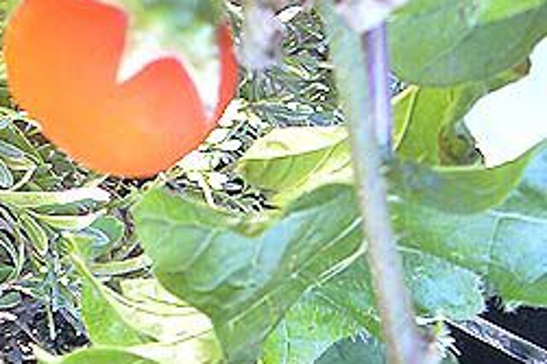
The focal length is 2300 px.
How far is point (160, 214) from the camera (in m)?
0.191
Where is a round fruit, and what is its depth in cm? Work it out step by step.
Pixel: (94, 81)
Edge pixels: (22, 3), (190, 151)
Size in the image = sqrt((190 - 22)**2 + (151 - 3)**2) = 224 px
True size ~ 1.7 cm
Depth = focal length * true size / size in the image = 2300 * 1.7 / 224 = 17.5 cm
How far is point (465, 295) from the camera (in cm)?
22.5
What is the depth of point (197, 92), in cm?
17.0
